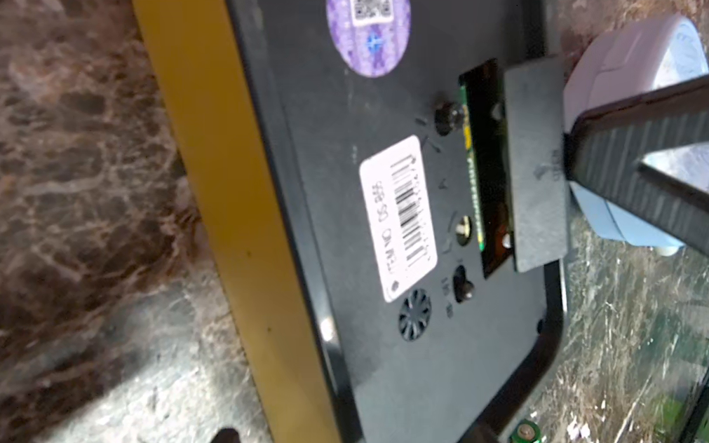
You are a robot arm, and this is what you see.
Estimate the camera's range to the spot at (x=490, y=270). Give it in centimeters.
13.3 cm.
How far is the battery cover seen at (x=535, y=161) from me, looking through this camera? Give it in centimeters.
11.8 cm.
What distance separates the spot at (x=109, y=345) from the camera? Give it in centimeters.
10.3 cm.
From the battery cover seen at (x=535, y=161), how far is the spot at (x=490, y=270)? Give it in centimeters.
3.2 cm.
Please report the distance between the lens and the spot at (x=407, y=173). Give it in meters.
0.105 m.
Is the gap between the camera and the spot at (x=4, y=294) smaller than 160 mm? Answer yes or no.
Yes.
